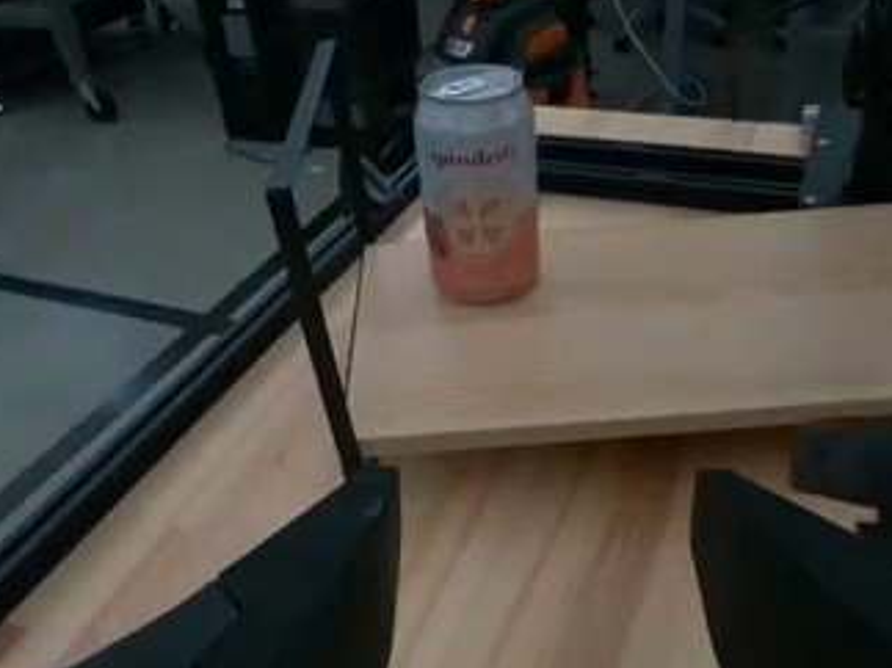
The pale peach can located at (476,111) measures 6.3 centimeters across.
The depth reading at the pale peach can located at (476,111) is 45.4 centimeters.
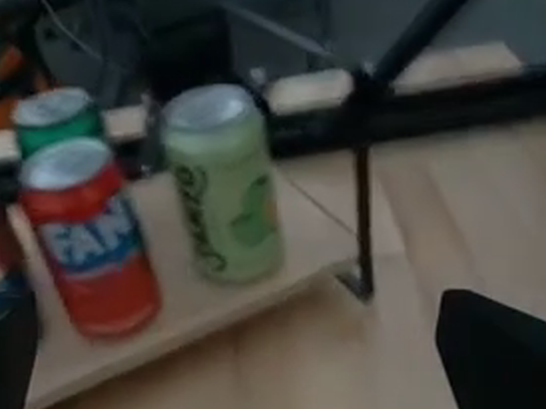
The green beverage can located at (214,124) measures 5.9 centimeters across.
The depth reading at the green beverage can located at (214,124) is 38.5 centimeters.
